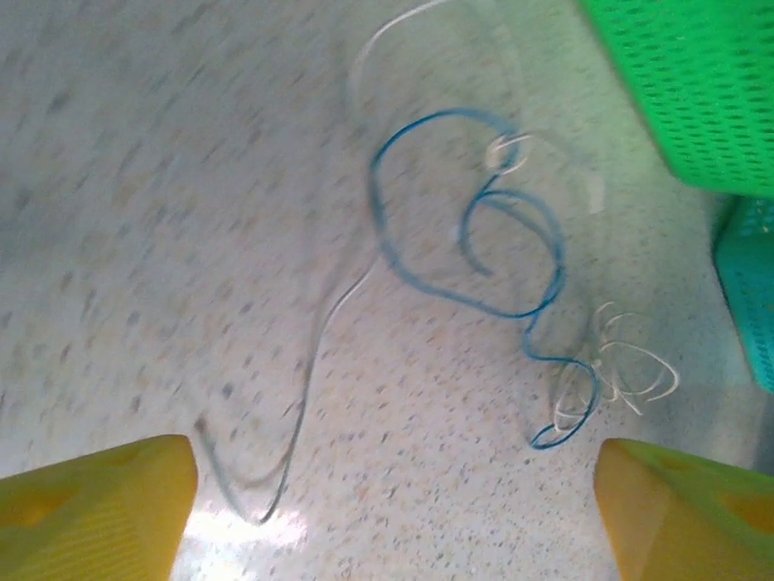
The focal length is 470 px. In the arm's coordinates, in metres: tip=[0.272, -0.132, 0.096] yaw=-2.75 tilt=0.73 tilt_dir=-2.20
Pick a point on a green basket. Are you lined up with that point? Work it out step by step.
Green basket: pixel (694, 59)
Where the gripper would land if lowered straight down: (243, 367)
Error right in the picture ~ 0.199 m
Error up in the picture ~ 0.126 m
Picture right, in the arm's axes = (cos(yaw), sin(yaw)) = (cos(-2.75), sin(-2.75)) = (-0.924, -0.382)
Picture up, in the arm's axes = (-sin(yaw), cos(yaw)) = (0.382, -0.924)
Move = error right * picture right + error up * picture up = 0.199 * (-0.924, -0.382) + 0.126 * (0.382, -0.924) = (-0.136, -0.192) m
Target = tip + move = (0.272, -0.132) + (-0.136, -0.192) = (0.136, -0.324) m
Length of the move = sqrt((-0.136)**2 + (-0.192)**2) = 0.235 m
Lined up (within 0.02 m)? 0.235 >= 0.02, so no
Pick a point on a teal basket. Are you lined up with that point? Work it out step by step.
Teal basket: pixel (745, 245)
Where the gripper would land if lowered straight down: (243, 367)
Error right in the picture ~ 0.363 m
Error up in the picture ~ 0.037 m
Picture right, in the arm's axes = (cos(yaw), sin(yaw)) = (cos(-2.75), sin(-2.75)) = (-0.924, -0.382)
Picture up, in the arm's axes = (-sin(yaw), cos(yaw)) = (0.382, -0.924)
Move = error right * picture right + error up * picture up = 0.363 * (-0.924, -0.382) + 0.037 * (0.382, -0.924) = (-0.321, -0.173) m
Target = tip + move = (0.272, -0.132) + (-0.321, -0.173) = (-0.049, -0.305) m
Length of the move = sqrt((-0.321)**2 + (-0.173)**2) = 0.365 m
Lined up (within 0.02 m)? 0.365 >= 0.02, so no
